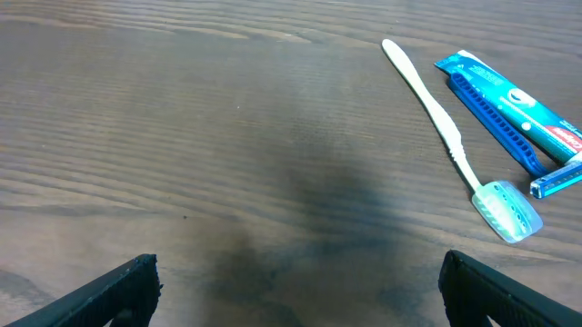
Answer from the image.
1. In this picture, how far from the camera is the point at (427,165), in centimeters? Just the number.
20.9
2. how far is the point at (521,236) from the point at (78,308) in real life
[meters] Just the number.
0.215
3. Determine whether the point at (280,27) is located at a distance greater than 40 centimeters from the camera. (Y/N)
N.
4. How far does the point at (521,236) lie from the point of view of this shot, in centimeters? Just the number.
17.5
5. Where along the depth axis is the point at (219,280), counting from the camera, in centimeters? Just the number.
17.4
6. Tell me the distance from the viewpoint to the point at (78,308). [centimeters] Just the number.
6.4
